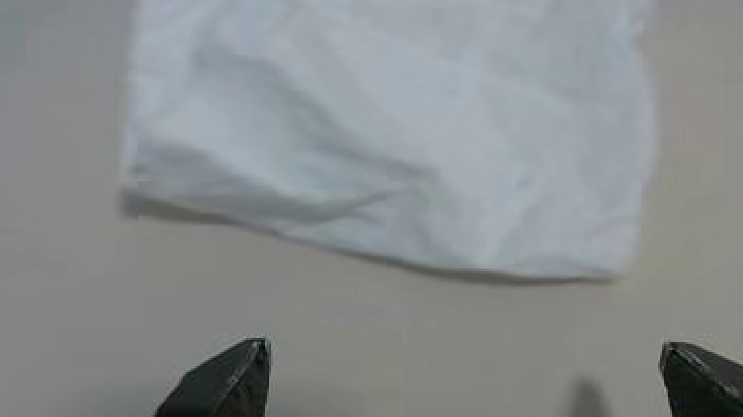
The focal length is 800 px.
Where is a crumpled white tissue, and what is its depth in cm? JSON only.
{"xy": [388, 75], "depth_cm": 16.6}
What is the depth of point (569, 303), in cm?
14.7
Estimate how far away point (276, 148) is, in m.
0.15
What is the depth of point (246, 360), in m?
0.11
